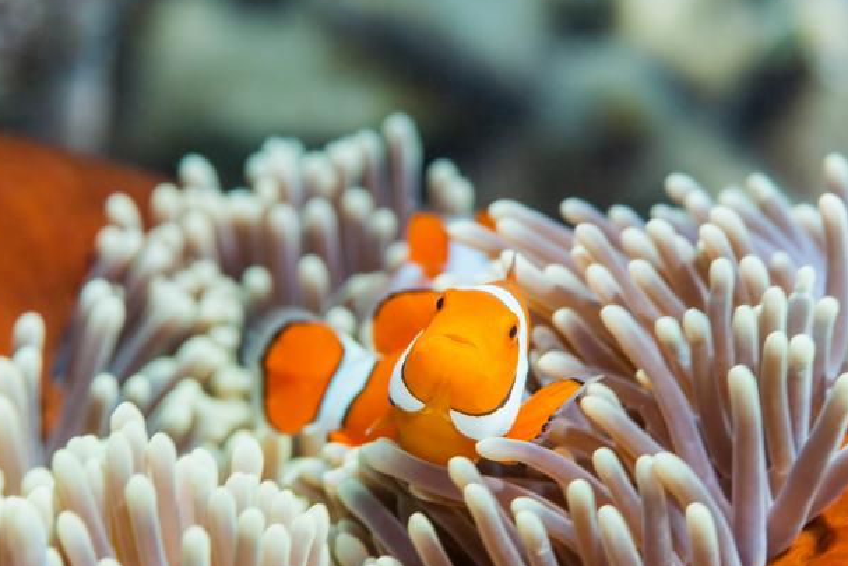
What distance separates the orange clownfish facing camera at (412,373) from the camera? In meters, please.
0.282 meters
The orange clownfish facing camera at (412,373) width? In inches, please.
1.2 inches
